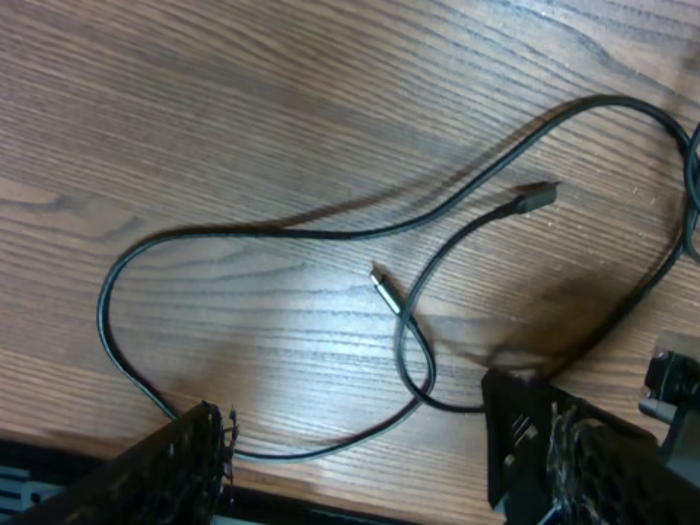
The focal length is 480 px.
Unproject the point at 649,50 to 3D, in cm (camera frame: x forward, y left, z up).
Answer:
(21.0, -14.2, 10.1)

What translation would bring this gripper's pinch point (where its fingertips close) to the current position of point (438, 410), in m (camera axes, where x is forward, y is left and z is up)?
(0.229, -0.053, -0.069)

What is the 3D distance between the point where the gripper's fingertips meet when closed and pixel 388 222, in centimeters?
17.6

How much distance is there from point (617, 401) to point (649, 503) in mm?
292

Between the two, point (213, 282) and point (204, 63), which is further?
point (213, 282)

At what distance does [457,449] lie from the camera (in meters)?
0.340

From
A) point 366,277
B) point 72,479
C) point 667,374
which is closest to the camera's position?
point 667,374

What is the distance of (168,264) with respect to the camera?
28.5 cm

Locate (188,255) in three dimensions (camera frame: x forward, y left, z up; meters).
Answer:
(0.281, 0.091, 0.004)

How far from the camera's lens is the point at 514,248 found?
263 millimetres

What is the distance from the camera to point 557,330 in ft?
0.937

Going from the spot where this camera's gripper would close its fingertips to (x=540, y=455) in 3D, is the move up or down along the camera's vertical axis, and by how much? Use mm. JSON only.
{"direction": "down", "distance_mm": 58}

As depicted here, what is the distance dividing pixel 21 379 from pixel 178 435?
0.320 m

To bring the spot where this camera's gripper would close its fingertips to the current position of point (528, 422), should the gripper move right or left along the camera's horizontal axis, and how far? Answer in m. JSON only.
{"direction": "right", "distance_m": 0.082}

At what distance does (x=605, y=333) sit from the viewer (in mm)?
283

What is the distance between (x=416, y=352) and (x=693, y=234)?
0.176m

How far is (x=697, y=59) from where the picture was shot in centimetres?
20.9

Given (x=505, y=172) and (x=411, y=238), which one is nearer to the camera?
(x=505, y=172)

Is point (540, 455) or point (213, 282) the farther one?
point (213, 282)

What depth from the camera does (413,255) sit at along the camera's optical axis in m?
0.270

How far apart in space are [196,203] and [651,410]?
24.5 cm

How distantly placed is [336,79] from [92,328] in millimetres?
217

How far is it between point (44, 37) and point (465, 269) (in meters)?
0.238

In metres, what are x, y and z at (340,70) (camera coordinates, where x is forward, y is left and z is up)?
(0.228, 0.004, 0.092)

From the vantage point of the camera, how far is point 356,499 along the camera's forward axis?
372mm

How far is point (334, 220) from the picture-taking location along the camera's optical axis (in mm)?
264

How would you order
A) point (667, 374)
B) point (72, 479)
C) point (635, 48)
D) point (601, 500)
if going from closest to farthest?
1. point (601, 500)
2. point (667, 374)
3. point (635, 48)
4. point (72, 479)
